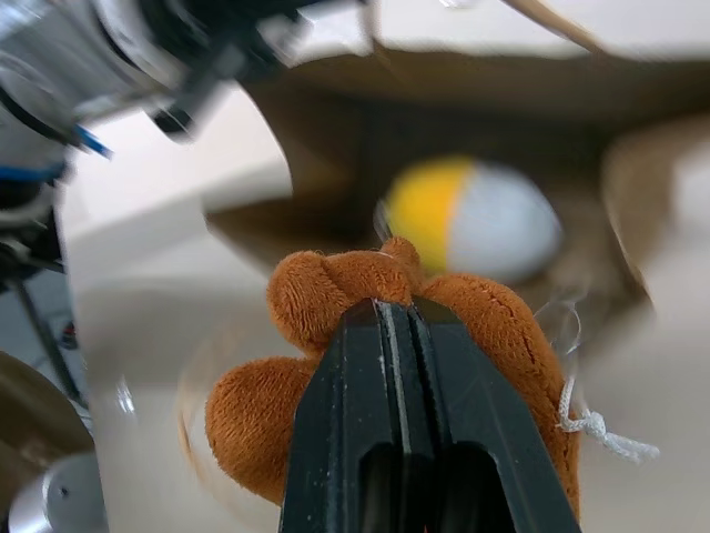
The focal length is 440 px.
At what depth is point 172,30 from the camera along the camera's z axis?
18.1 cm

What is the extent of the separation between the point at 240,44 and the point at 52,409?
0.84 meters

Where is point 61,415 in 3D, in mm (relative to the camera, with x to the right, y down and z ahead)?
(-523, 273, 787)

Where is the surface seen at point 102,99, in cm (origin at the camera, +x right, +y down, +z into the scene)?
(-12.1, -8.1, 21.2)

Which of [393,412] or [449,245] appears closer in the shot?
[393,412]

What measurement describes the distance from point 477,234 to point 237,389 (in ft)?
0.48

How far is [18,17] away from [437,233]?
0.21 m

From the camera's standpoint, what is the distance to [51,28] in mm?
185

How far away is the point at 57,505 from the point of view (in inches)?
12.79

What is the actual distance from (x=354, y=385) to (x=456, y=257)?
15.7 centimetres

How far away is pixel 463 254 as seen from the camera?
0.690 ft

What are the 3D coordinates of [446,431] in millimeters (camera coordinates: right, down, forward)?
(13, 22, 59)

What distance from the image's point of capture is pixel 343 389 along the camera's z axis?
0.06m

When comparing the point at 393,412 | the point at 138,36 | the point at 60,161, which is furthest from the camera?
the point at 60,161

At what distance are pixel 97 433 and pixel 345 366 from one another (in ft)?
0.84

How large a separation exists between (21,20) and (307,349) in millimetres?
197

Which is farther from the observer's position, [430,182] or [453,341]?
[430,182]

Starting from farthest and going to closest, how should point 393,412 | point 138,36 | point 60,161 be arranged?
point 60,161 → point 138,36 → point 393,412

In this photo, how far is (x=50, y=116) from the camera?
0.22m

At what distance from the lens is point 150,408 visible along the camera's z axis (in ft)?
0.86

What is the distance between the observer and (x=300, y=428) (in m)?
0.06

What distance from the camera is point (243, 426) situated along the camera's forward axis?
8.9cm
